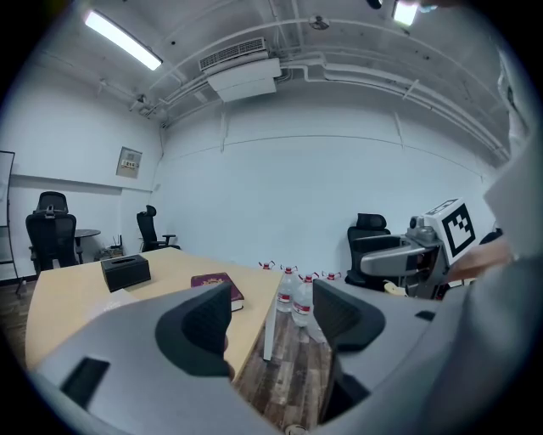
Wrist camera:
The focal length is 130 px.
Q: Which is farther out, the spot at pixel (175, 249) or the spot at pixel (338, 270)?
a) the spot at pixel (338, 270)
b) the spot at pixel (175, 249)
A: a
Q: Which is farther out, the spot at pixel (301, 248) or the spot at pixel (169, 260)?
a) the spot at pixel (301, 248)
b) the spot at pixel (169, 260)
A: a
Q: Which is farther out, the spot at pixel (212, 190) or the spot at pixel (321, 186)?
a) the spot at pixel (212, 190)
b) the spot at pixel (321, 186)
A: a
Q: depth of the spot at pixel (255, 223)
a) 13.2 ft
b) 5.3 ft
c) 8.3 ft
d) 21.0 ft
A: b
Q: What's the distance between the spot at pixel (255, 223) and the spot at pixel (301, 248)?
a) 3.6 ft
b) 10.5 ft
c) 2.1 ft
d) 6.1 ft
A: c
